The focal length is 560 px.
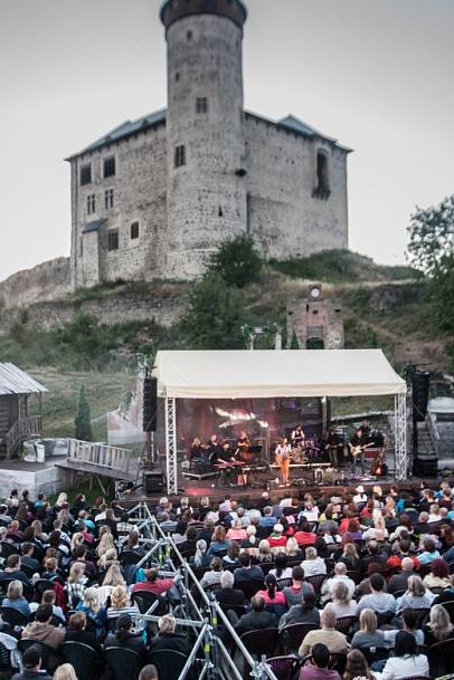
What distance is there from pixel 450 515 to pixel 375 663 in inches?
217

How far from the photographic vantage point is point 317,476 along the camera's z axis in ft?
51.4

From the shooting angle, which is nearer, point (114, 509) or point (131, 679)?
point (131, 679)

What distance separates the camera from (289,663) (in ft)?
16.1

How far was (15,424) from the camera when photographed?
1834 centimetres

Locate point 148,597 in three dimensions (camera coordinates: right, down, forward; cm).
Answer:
(-92, 301, 643)

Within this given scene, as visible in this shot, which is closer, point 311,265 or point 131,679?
point 131,679

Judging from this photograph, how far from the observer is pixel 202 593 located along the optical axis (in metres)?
5.78

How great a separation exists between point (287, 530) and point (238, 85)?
3876cm

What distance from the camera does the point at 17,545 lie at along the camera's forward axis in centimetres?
842

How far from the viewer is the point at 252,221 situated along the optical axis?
45.3 metres

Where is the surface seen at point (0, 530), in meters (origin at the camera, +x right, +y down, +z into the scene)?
(-3.69, 3.11, 8.90)

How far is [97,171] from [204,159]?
13.4 meters

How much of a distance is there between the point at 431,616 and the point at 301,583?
5.28 ft

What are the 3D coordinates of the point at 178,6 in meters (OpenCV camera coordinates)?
(-3.53, -24.06, 40.79)

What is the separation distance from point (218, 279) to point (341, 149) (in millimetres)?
26850

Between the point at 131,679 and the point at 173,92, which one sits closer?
the point at 131,679

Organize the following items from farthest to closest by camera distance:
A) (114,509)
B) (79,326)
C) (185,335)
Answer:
(79,326)
(185,335)
(114,509)

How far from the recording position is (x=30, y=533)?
8.79 m

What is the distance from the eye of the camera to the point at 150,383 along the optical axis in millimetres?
15385

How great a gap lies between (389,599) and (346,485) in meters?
9.27

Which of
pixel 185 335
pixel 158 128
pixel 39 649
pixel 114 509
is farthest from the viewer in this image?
pixel 158 128

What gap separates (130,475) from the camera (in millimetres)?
15432
